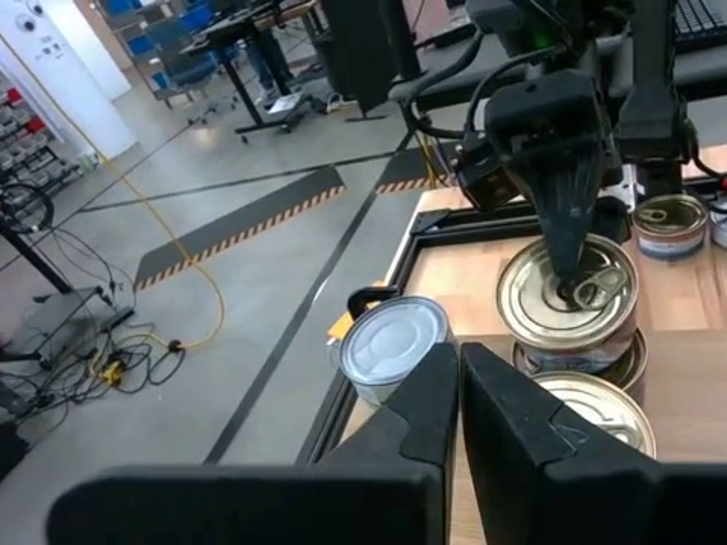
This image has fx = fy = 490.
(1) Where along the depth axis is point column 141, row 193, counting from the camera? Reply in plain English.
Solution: From the lens, point column 141, row 193 is about 466.4 centimetres away.
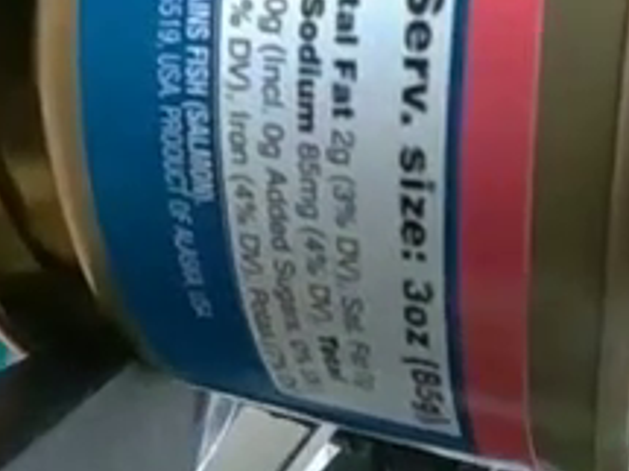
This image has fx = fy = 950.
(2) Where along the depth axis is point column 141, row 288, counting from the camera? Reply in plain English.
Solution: From the lens, point column 141, row 288 is about 8.3 centimetres away.
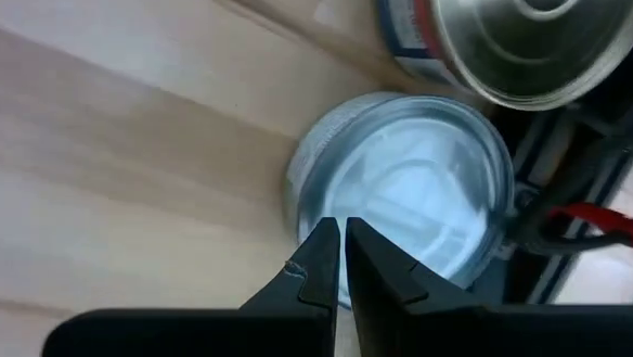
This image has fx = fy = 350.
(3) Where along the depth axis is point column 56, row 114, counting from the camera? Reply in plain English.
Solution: From the lens, point column 56, row 114 is about 11.7 centimetres away.
